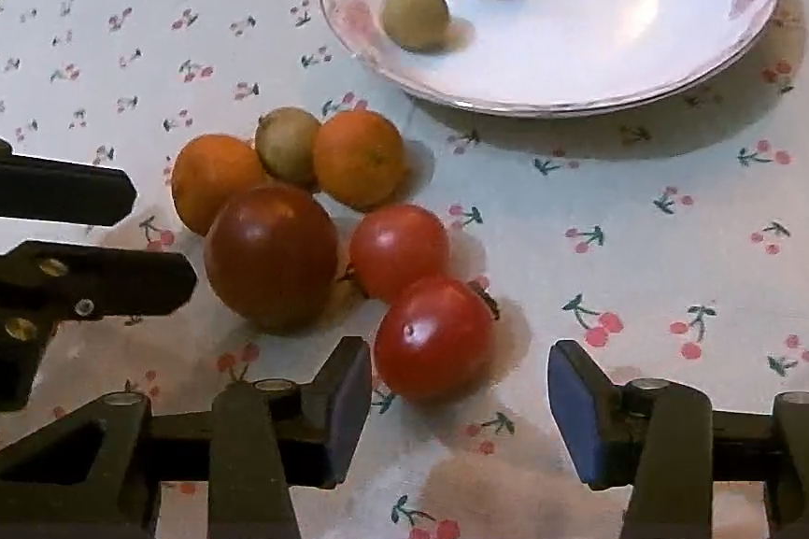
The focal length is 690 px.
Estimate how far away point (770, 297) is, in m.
0.195
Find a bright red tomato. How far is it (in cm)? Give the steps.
Pixel: (432, 348)
Edge pixels: (402, 397), (469, 287)
Apparent span = √((469 − 402)² + (397 − 287)²) = 129 px
True span ≈ 3.5 cm
Distance = focal length × true span ÷ apparent span = 690 × 3.5 ÷ 129 = 18.7 cm
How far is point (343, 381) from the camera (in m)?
0.113
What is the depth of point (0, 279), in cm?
12.1
